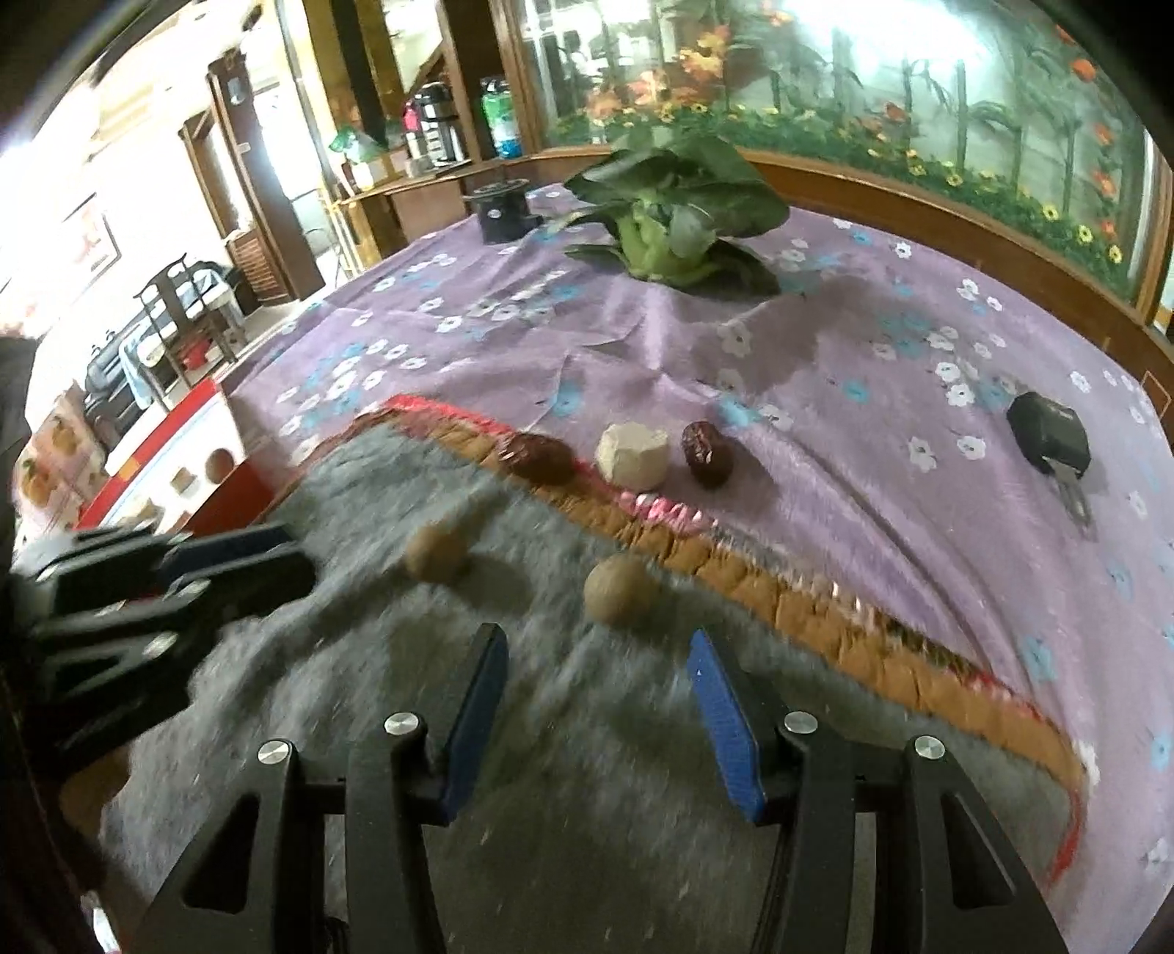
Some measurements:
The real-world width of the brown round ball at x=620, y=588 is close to two centimetres.
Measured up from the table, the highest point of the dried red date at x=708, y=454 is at two centimetres.
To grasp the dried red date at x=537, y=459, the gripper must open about two centimetres.
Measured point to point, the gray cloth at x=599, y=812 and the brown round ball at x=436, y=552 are ten centimetres apart.
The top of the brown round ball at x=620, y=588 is three centimetres above the table.
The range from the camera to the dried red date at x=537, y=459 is seventeen centimetres.
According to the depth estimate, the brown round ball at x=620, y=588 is thirteen centimetres from the camera.
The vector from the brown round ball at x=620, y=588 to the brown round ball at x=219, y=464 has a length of twenty-six centimetres.
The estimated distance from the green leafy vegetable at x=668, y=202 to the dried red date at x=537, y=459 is twenty centimetres.
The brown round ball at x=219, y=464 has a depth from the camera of twenty-one centimetres.
